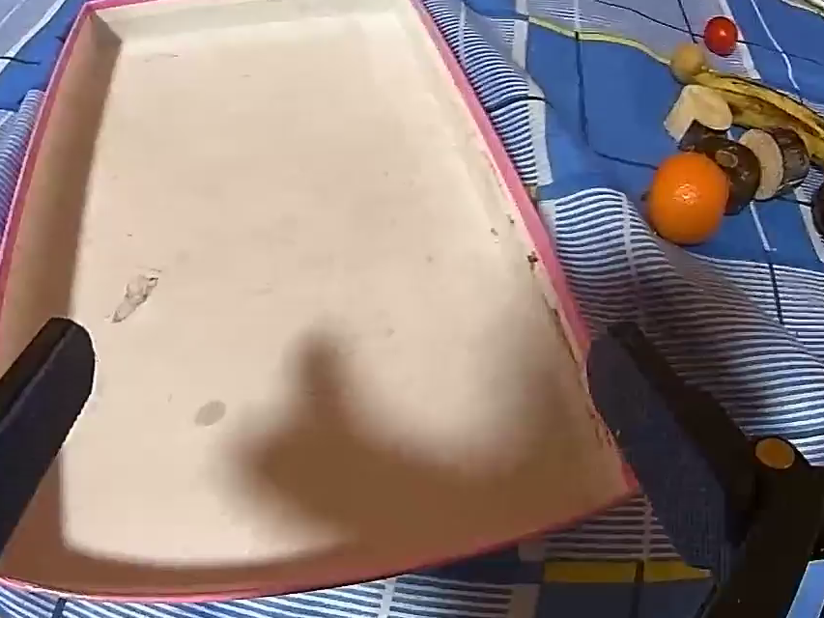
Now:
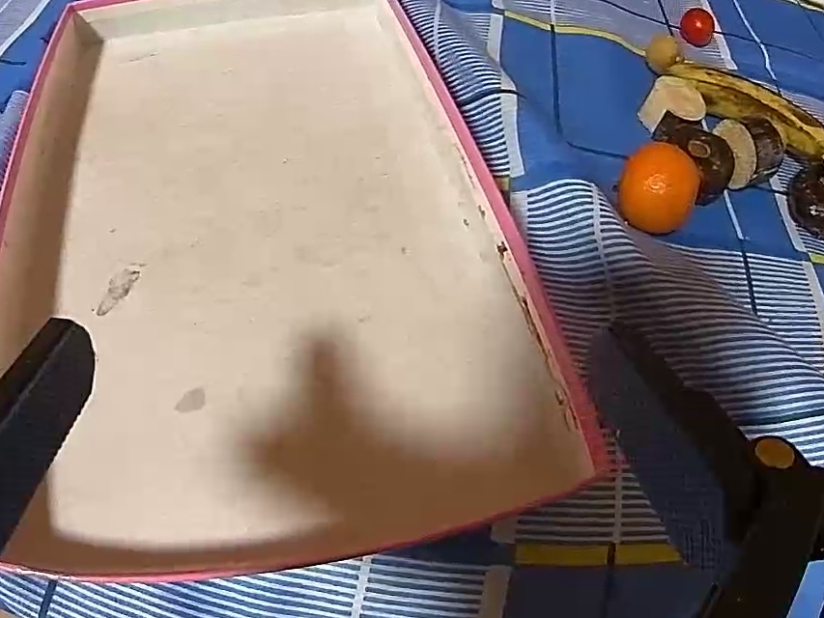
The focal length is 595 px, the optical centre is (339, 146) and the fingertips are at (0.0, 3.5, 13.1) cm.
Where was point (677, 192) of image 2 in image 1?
[706, 202]
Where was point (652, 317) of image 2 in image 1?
[680, 329]
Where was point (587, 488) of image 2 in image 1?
[620, 505]
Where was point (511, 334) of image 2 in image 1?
[541, 348]
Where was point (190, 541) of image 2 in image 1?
[204, 559]
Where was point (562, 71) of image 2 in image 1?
[588, 79]
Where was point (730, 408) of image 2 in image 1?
[759, 423]
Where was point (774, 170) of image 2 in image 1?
[799, 181]
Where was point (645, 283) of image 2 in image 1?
[674, 295]
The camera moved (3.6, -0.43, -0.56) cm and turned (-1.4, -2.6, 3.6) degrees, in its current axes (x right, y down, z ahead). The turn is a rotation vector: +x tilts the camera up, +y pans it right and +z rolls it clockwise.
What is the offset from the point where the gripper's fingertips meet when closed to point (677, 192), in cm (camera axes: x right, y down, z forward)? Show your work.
In image 1: (706, 202)
Lens distortion: too large to triangulate
Estimated depth ≈ 22.0 cm
Right of the camera ≈ 14.2 cm
Down from the camera ≈ 1.9 cm
From the fingertips = (right, down, depth) - fingertips = (14.2, 1.9, 22.0) - (0.0, 3.5, 13.1) = (14.2, -1.6, 8.9) cm
Between the fingers? no
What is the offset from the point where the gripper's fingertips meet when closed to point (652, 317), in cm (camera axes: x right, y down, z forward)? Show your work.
In image 1: (680, 329)
Lens distortion: too large to triangulate
Estimated depth ≈ 19.0 cm
Right of the camera ≈ 11.5 cm
Down from the camera ≈ 6.2 cm
From the fingertips = (right, down, depth) - fingertips = (11.5, 6.2, 19.0) - (0.0, 3.5, 13.1) = (11.5, 2.7, 5.9) cm
Between the fingers? no
